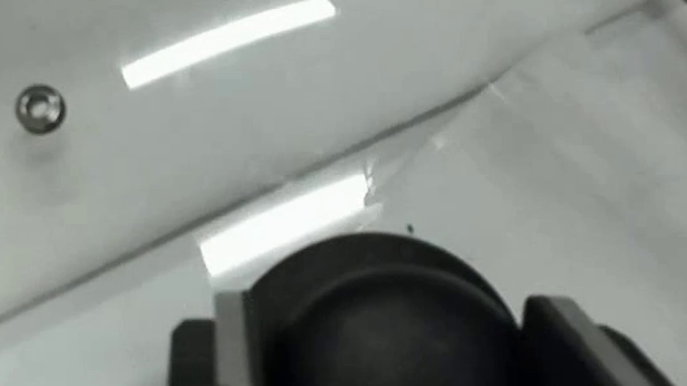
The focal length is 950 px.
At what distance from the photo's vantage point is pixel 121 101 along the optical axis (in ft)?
0.705

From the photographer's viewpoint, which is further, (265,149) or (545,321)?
(265,149)

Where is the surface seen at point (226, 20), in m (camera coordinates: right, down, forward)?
(-0.028, -0.040, 0.223)

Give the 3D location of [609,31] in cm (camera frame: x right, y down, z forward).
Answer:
(6.3, -3.8, 24.2)

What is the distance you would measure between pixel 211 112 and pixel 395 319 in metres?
0.080

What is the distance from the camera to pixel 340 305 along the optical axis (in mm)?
162

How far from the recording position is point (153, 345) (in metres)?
0.211

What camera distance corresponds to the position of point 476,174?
0.755 feet

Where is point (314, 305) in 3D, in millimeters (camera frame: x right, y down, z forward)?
(-5, 19, 162)

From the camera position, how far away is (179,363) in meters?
0.143

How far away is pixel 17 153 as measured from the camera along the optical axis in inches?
8.20

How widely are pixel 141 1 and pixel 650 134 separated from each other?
0.410 feet

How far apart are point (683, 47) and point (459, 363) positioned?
0.123m

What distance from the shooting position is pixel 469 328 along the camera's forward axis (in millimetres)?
164

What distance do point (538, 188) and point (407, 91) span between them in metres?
0.038

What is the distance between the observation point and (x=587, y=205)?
0.772ft

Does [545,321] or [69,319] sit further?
[69,319]

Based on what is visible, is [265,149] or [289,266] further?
[265,149]

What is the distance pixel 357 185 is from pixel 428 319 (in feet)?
0.218

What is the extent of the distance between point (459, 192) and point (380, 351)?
3.07 inches

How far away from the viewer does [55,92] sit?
209mm
